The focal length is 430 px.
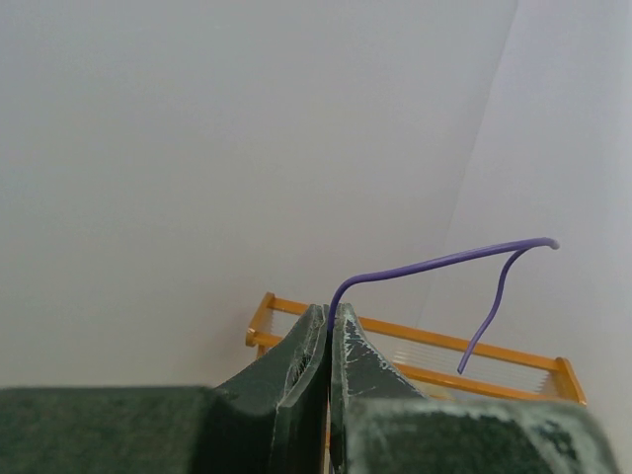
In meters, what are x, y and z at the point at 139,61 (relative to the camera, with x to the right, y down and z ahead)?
(-0.211, -0.212, 0.533)

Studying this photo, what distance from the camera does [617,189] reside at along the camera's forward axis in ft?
2.059

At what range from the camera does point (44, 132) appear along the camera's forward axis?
1.691ft

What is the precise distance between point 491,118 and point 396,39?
0.280 meters

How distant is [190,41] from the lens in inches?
21.65

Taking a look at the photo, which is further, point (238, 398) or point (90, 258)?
point (90, 258)

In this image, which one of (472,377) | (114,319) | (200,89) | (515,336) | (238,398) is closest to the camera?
(238,398)

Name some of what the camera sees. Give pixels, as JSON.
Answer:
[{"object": "thin purple wire", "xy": [443, 262]}]

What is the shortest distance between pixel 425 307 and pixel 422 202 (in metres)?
0.324

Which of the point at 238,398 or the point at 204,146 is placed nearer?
the point at 238,398

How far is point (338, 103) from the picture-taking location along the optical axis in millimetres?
672

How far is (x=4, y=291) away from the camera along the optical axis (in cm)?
57.4

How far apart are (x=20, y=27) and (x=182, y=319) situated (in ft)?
1.452

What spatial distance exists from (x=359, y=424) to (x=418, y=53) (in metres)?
0.759

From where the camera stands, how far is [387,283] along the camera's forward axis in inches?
37.22

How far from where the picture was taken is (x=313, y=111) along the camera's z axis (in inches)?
25.97

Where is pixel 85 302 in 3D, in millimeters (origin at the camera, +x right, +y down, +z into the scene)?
(-325, 93, 630)

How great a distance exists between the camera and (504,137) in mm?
801
